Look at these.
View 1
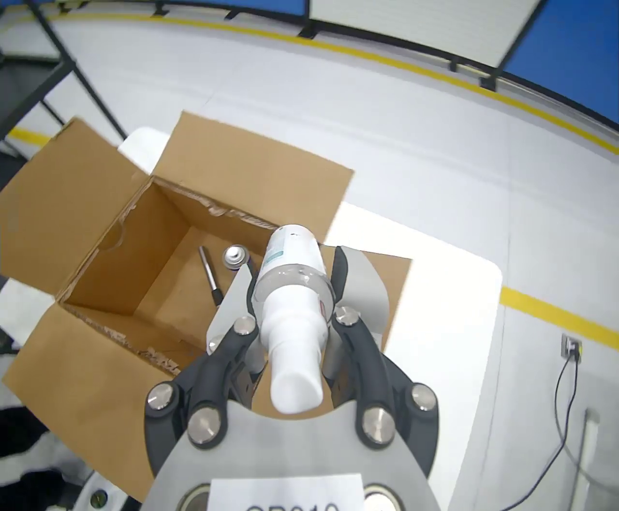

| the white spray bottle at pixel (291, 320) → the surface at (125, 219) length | 40.1 cm |
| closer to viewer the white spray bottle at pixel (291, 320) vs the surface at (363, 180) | the white spray bottle at pixel (291, 320) |
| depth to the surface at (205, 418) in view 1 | 5.6 cm |
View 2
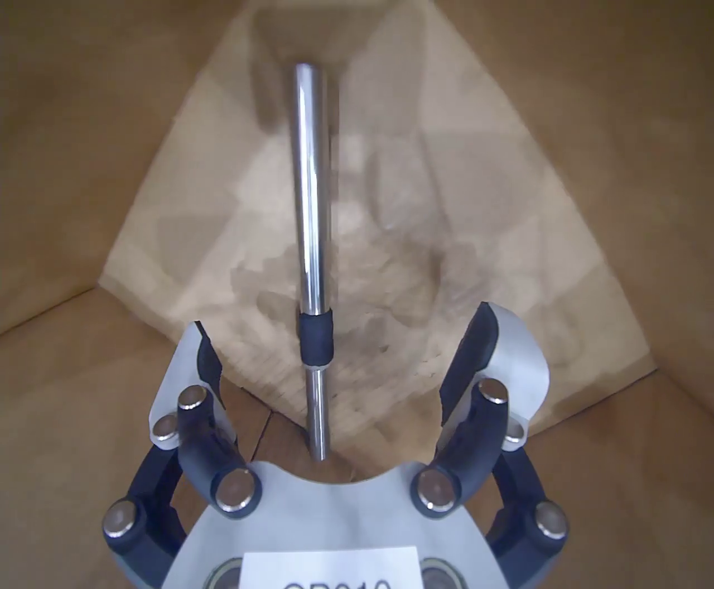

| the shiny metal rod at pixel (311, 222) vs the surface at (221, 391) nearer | the shiny metal rod at pixel (311, 222) |
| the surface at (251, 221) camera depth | 13.9 cm |
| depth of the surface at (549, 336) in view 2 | 15.5 cm |
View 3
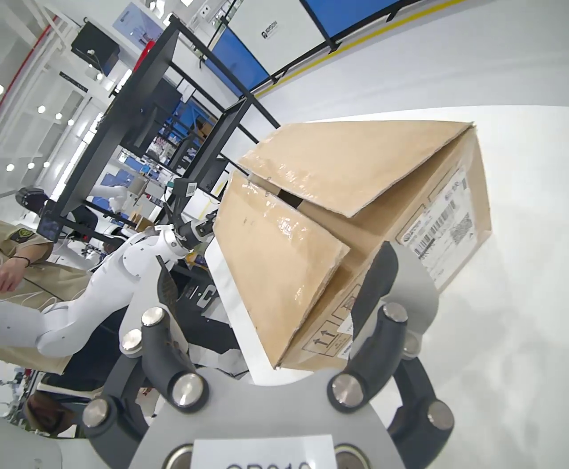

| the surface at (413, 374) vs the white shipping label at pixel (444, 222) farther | the white shipping label at pixel (444, 222) |
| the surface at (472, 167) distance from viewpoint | 16.9 cm |
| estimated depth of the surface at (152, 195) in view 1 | 39.1 cm |
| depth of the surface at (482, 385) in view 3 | 18.6 cm |
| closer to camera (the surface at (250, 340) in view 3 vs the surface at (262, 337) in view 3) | the surface at (262, 337) in view 3 |
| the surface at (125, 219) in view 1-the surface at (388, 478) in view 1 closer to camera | the surface at (388, 478) in view 1 |
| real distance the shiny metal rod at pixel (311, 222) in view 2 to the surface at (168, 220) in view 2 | 8.1 cm |
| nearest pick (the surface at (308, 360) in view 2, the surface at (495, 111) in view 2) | the surface at (495, 111) in view 2 |
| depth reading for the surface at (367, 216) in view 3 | 17.9 cm |
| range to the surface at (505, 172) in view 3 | 24.6 cm |
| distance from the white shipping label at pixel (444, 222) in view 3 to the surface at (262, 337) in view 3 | 19.4 cm |
